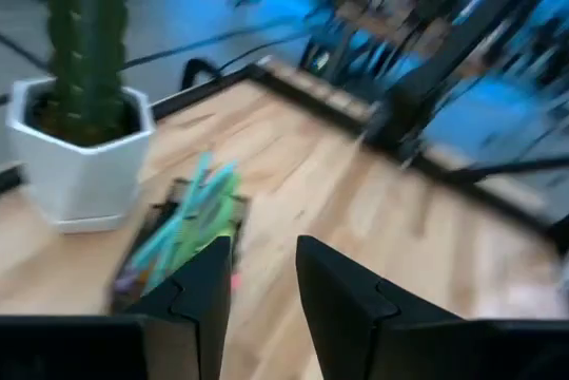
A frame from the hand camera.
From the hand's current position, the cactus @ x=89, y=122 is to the left.
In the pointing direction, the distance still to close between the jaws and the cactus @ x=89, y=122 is 24.6 cm.
